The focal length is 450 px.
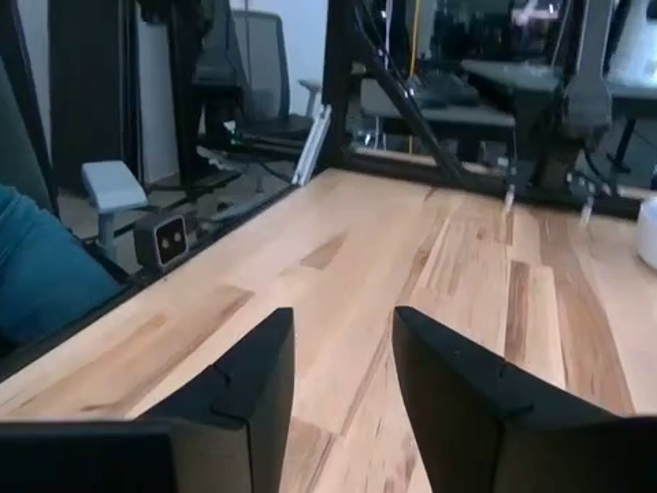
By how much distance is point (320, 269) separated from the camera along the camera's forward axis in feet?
1.553

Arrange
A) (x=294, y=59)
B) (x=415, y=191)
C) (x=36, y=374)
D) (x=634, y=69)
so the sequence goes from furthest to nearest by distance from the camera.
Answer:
(x=294, y=59)
(x=634, y=69)
(x=415, y=191)
(x=36, y=374)

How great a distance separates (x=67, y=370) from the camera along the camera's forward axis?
309 millimetres

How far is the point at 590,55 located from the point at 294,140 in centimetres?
49.7

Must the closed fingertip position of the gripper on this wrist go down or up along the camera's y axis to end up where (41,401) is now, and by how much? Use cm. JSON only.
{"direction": "down", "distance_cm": 8.4}

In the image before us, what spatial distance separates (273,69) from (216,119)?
1.713 metres

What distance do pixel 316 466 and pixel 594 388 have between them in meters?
0.222

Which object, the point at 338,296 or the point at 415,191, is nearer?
the point at 338,296

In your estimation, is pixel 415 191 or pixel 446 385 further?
pixel 415 191

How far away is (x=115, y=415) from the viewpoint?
0.915 feet

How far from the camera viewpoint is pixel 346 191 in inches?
27.83

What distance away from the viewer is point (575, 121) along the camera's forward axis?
0.628 meters

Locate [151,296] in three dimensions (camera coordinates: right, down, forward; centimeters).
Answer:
(-16.4, 4.6, 40.3)

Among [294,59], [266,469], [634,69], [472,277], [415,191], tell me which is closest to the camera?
[266,469]

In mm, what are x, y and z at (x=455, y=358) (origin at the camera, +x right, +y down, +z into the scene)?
(22, 19, 77)

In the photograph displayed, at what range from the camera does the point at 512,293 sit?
1.496 feet

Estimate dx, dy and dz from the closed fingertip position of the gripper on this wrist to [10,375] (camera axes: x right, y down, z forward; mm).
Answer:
(-230, 72, 191)

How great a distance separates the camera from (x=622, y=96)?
105.2cm

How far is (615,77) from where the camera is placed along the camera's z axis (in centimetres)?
108.0

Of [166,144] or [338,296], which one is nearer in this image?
[338,296]

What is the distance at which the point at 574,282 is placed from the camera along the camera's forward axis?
19.14 inches

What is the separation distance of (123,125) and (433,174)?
2073 mm

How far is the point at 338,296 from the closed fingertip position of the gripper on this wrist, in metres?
0.320

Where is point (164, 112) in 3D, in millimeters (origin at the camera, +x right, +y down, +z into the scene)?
(-941, -767, 2507)

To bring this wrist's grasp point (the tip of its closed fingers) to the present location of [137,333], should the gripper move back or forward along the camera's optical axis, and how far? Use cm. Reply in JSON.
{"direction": "forward", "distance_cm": 24.4}

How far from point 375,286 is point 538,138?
0.409 meters

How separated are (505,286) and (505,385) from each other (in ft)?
1.417
